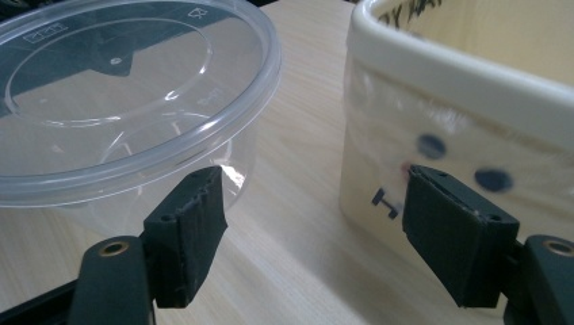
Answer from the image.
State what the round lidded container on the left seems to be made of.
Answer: It seems to be made of clear plastic.
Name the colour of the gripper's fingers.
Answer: Black or very dark grey
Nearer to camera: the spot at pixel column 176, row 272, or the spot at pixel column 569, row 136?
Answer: spot at pixel column 176, row 272
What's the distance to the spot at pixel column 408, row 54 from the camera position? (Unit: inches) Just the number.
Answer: 4.5
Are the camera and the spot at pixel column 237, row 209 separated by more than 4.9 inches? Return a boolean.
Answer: true
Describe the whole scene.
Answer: Two dark gripper fingers reach over a pale tabletop with a wood-grain look. On the left is a round, clear container with a lid, and on the right is a cream-coloured container with dark markings on its side.
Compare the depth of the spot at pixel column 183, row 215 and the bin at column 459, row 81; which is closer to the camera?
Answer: spot at pixel column 183, row 215
